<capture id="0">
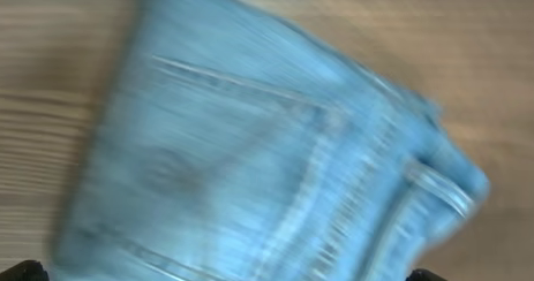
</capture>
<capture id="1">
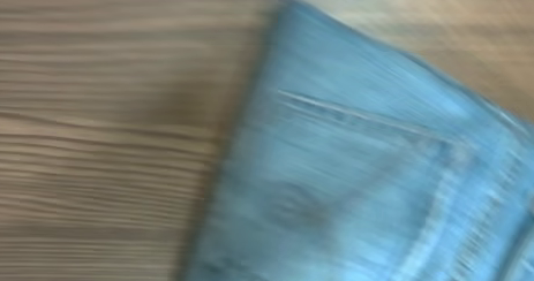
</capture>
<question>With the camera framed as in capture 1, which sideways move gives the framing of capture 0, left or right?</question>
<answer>right</answer>
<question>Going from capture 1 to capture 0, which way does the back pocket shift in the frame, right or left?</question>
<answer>left</answer>
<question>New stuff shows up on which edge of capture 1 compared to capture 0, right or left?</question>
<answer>left</answer>
